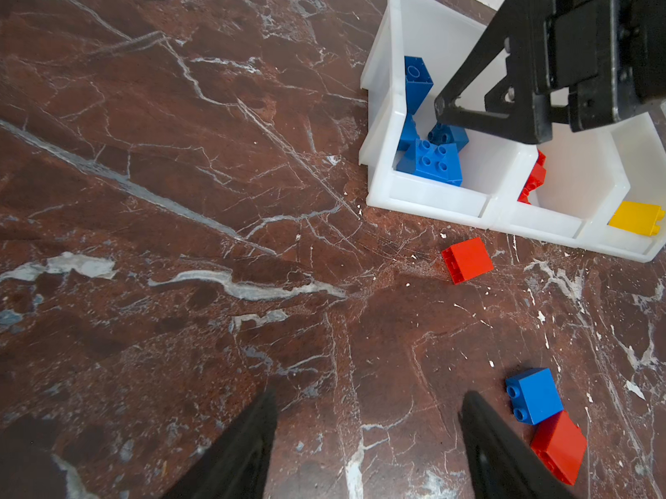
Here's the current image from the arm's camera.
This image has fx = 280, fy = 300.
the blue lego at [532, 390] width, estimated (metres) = 0.041
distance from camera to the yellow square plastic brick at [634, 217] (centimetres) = 31.6
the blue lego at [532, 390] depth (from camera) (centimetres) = 23.1
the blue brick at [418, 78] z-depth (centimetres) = 27.7
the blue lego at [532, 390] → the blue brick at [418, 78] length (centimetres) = 28.3
